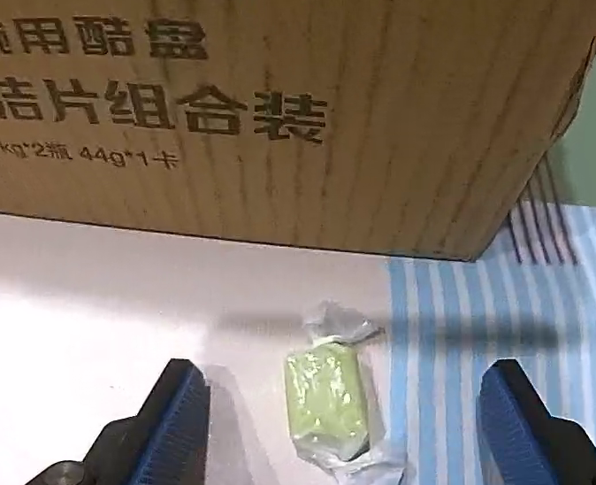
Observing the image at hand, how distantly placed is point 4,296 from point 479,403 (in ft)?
0.42

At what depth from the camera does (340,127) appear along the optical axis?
10.2 centimetres

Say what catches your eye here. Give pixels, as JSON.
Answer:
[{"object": "clear wrapper", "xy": [331, 400]}]

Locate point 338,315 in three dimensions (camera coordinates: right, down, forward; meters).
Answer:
(0.010, 0.018, 0.132)

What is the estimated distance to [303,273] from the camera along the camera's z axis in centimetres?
14.3

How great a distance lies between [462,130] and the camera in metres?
0.10

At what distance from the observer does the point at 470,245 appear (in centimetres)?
13.7

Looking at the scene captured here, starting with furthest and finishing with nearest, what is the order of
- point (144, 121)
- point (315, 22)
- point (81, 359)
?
point (81, 359) → point (144, 121) → point (315, 22)

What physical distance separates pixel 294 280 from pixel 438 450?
0.185 ft

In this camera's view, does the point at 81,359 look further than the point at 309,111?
Yes

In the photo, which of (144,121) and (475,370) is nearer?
(144,121)

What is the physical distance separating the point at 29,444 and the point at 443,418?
10.1 centimetres

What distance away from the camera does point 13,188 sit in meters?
0.14

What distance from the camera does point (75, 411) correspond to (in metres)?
0.12

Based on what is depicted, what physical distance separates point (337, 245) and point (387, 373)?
36 mm

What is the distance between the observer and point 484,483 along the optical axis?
0.11 metres

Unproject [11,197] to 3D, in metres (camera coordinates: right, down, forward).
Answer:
(-0.081, -0.012, 0.139)

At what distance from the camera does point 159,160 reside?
0.12 m
